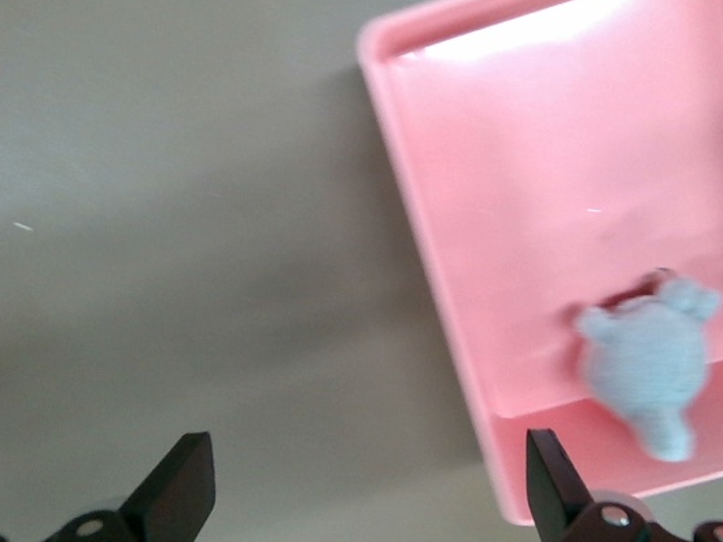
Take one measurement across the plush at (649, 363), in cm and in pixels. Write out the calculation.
Physical size: about 8.3 cm
Edges: (585, 352), (708, 374)
Size in the image = sqrt((708 - 585)^2 + (374 - 352)^2) = 125 px
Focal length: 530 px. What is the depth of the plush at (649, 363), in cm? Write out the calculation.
Depth = focal length * physical size / size in the image = 530 * 8.3 / 125 = 35.2 cm
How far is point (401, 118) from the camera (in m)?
0.36
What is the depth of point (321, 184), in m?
0.38
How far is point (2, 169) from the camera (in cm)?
36.9
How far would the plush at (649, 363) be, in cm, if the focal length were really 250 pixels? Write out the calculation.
Depth = focal length * physical size / size in the image = 250 * 8.3 / 125 = 16.6 cm
